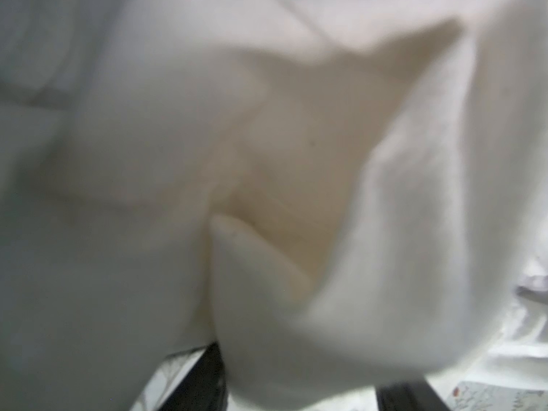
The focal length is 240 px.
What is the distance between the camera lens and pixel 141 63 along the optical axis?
74 millimetres

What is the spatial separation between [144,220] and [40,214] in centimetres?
2.5

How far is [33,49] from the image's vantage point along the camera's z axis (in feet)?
0.23

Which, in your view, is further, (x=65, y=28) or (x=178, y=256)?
(x=178, y=256)

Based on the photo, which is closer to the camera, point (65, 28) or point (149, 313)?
point (65, 28)

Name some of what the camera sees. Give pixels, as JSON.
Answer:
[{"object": "cloth", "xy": [330, 173]}]

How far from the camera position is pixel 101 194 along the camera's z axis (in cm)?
8.0

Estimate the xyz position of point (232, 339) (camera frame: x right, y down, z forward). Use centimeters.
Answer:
(-1.3, 4.0, 8.1)

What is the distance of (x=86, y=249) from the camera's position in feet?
0.27

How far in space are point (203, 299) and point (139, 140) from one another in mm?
56

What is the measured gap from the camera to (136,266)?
0.09m

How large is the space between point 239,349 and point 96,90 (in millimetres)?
82

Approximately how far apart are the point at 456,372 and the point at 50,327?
8.76 inches

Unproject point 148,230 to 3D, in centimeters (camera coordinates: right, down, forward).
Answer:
(-4.0, 0.8, 8.6)

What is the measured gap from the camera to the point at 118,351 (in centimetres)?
9.1

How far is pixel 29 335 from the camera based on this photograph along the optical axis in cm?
8.3

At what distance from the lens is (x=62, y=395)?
0.09m
